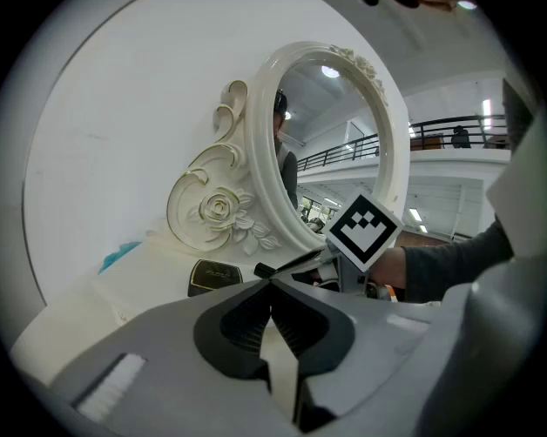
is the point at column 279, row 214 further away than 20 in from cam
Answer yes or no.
No.
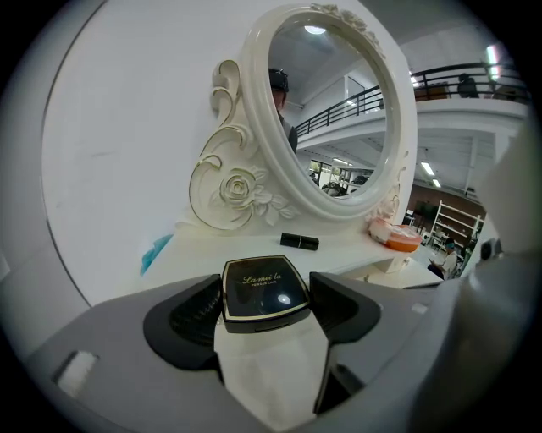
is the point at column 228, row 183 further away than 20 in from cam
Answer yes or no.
No.
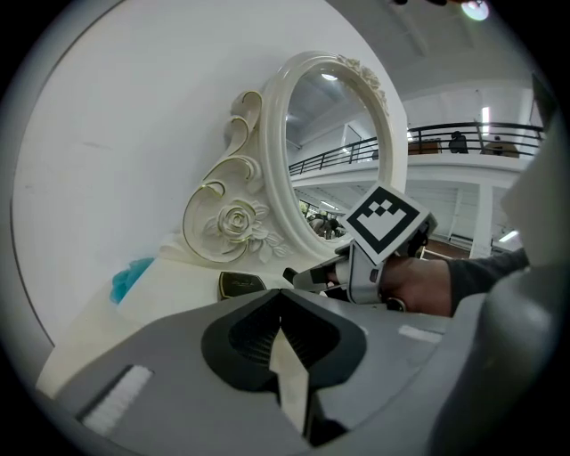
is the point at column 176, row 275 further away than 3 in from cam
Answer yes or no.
Yes.
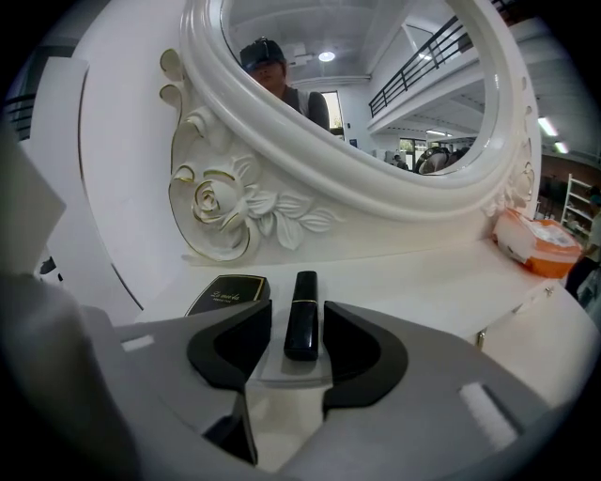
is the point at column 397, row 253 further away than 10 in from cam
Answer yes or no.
No.
